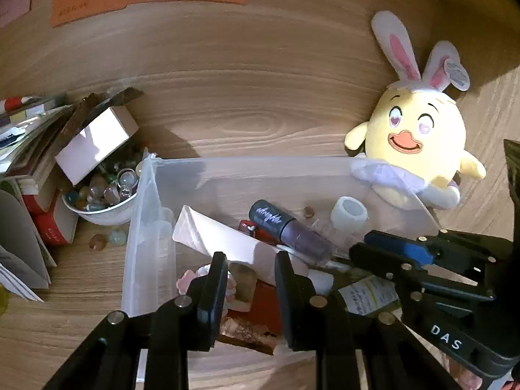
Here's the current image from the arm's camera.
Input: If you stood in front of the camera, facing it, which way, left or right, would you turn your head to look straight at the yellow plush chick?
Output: left
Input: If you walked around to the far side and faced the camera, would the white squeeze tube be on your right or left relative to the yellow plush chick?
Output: right
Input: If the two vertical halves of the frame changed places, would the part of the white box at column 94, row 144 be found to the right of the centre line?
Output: yes
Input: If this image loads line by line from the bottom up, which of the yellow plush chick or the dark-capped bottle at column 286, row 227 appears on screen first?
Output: the dark-capped bottle
